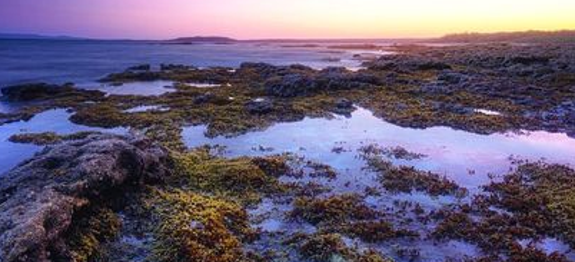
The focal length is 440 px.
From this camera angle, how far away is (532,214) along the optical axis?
12223mm

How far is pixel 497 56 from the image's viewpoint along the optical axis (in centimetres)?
6272

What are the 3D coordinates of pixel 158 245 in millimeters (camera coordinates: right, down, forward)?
(-2953, 2548, 9814)

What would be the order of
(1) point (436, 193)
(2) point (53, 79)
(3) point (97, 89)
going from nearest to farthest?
(1) point (436, 193) → (3) point (97, 89) → (2) point (53, 79)

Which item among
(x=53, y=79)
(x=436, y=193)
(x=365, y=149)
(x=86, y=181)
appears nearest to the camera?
(x=86, y=181)

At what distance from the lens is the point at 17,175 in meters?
10.9

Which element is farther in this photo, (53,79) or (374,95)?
(53,79)

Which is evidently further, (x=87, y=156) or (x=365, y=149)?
(x=365, y=149)

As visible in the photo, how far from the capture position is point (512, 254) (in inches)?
399

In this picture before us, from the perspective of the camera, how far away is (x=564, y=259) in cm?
995

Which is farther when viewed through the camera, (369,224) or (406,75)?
(406,75)

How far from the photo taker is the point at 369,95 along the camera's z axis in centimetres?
3234

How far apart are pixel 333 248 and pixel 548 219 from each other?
583 centimetres

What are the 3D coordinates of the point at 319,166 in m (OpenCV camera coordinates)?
(1.05, 1.22, 15.94)

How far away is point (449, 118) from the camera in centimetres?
2415

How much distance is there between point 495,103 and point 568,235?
61.2ft

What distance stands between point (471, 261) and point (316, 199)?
408 cm

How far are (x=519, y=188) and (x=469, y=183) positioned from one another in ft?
4.31

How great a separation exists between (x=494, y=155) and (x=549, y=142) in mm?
3853

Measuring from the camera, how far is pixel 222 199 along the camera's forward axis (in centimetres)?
1262

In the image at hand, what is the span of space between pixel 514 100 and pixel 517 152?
1292 cm

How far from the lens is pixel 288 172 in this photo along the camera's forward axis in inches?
598

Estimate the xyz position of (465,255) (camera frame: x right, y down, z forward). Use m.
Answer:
(3.73, 2.61, 10.15)
